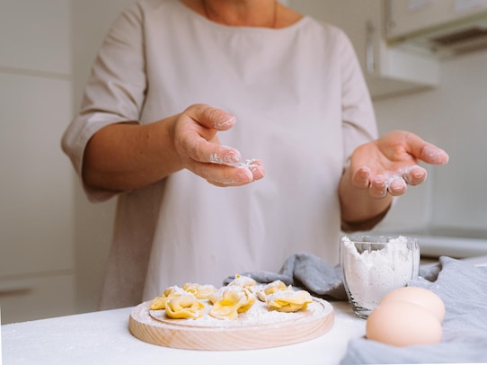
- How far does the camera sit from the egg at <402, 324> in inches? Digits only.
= 25.2
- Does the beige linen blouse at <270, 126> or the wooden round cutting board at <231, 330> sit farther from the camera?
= beige linen blouse
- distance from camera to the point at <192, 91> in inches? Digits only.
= 46.4
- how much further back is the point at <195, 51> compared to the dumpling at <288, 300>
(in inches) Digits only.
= 18.5
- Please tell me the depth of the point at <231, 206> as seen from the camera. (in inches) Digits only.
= 46.5
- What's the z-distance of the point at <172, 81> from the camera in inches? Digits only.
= 46.3
